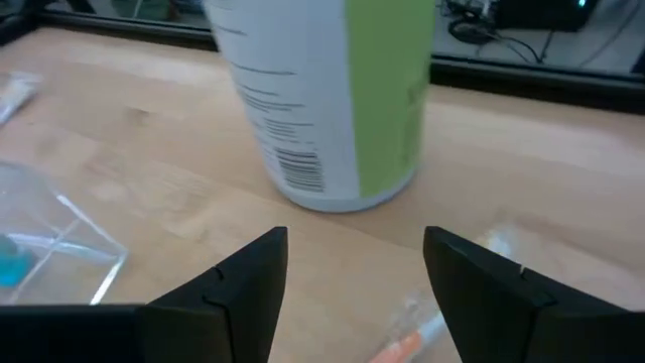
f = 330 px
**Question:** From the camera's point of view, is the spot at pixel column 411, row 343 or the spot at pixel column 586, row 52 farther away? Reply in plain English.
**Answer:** Probably the spot at pixel column 586, row 52.

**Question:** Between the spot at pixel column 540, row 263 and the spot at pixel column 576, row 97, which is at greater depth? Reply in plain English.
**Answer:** Probably the spot at pixel column 576, row 97.

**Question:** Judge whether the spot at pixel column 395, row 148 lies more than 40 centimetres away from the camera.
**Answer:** No.

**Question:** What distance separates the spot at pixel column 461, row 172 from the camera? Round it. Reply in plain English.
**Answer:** Its depth is about 21 centimetres.

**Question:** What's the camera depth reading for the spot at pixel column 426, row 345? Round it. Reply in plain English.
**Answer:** Close to 15 centimetres.

